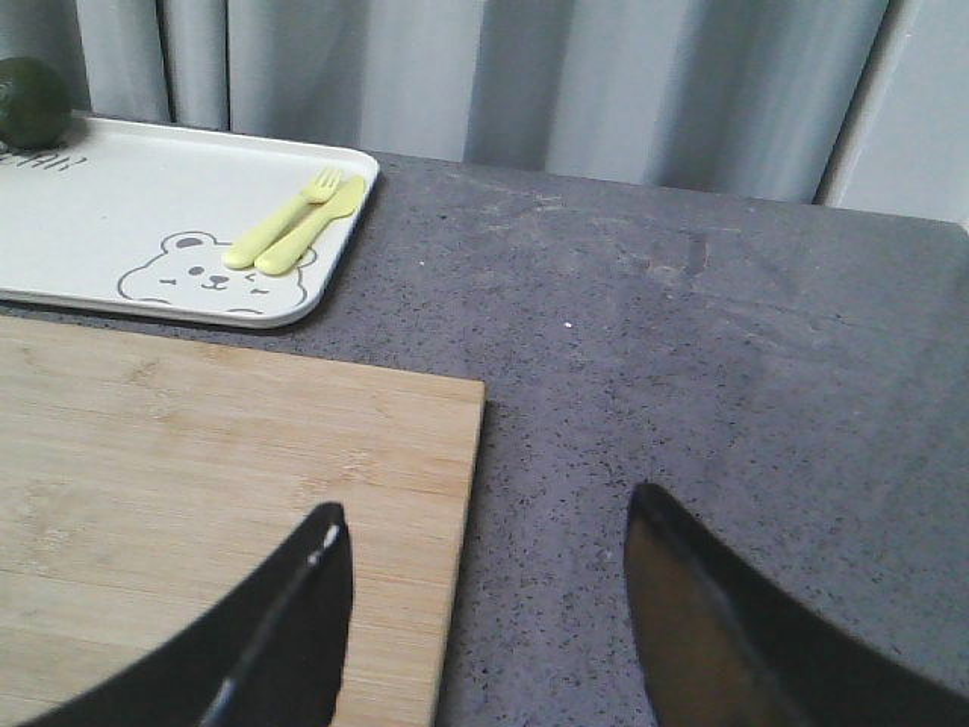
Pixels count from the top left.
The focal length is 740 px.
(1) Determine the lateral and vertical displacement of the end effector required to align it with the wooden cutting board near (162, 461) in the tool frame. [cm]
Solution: Go 14.6 cm left and 9.5 cm down.
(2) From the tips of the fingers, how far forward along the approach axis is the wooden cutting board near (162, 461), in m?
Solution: Around 0.197 m to go.
